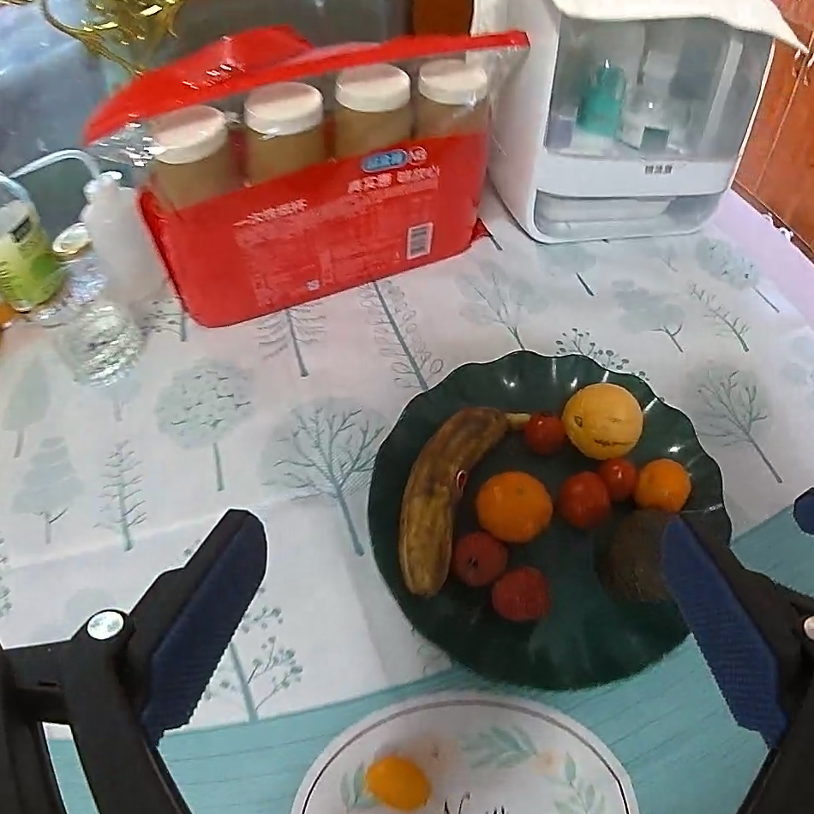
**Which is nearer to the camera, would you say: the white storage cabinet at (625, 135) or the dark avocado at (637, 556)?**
dark avocado

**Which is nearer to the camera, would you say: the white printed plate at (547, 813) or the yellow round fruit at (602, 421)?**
white printed plate

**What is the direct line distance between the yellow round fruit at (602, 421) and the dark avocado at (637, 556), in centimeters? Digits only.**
9.5

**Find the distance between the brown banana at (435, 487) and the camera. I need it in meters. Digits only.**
0.310

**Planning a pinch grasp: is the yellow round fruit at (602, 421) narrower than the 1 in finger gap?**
no

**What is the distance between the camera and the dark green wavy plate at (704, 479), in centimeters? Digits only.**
33.8

